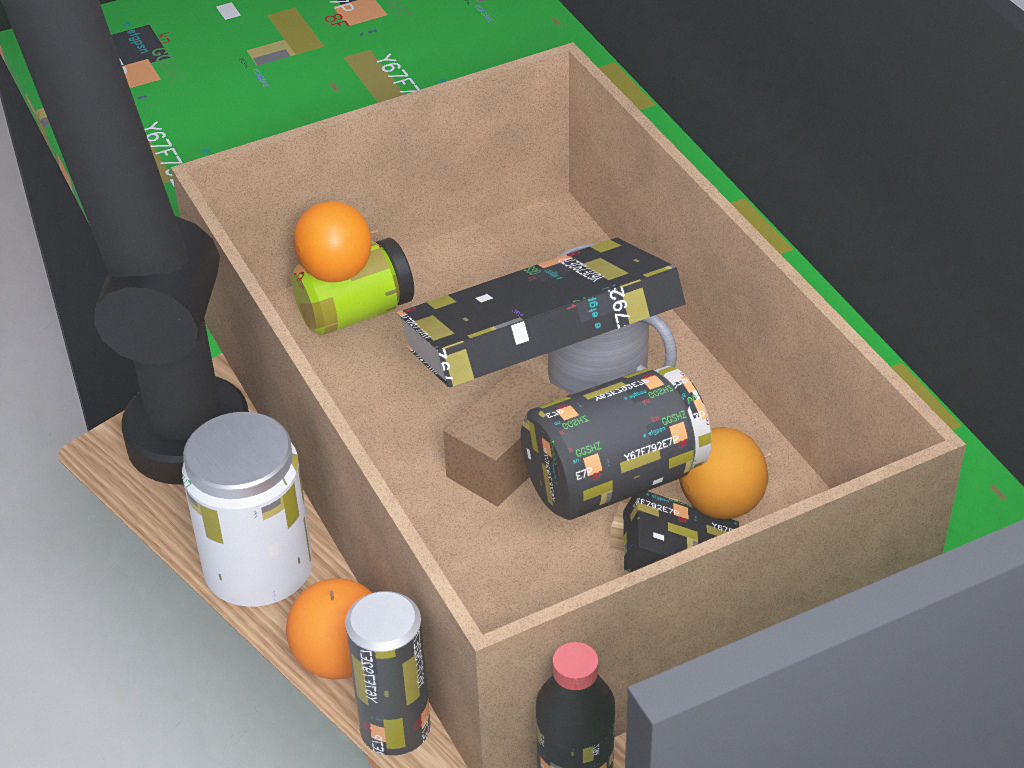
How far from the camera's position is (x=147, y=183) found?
54.36 inches

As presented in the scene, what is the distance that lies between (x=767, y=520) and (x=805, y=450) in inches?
10.83

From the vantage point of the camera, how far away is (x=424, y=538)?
1.51 m

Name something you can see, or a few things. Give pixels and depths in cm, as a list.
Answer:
- book [539, 310]: 141.3 cm
- box [495, 436]: 150.7 cm

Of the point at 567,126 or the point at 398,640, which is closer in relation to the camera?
the point at 398,640

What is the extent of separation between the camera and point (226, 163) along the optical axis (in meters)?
1.61

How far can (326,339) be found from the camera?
168.3 cm

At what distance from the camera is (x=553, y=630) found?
1239 mm

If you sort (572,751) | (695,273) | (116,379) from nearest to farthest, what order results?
(572,751) < (695,273) < (116,379)

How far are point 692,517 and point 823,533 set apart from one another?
0.493 ft

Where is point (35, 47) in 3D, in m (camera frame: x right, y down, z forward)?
(-0.334, -0.236, 1.283)

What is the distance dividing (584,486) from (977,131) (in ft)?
1.71

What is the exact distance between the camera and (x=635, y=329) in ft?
5.13

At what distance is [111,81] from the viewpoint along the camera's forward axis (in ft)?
4.33

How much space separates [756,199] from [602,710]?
0.90 m

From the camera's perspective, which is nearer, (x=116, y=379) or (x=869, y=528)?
(x=869, y=528)

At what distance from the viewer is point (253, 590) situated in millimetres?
1441

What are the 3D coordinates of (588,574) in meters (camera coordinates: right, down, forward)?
(0.062, 0.153, 1.474)
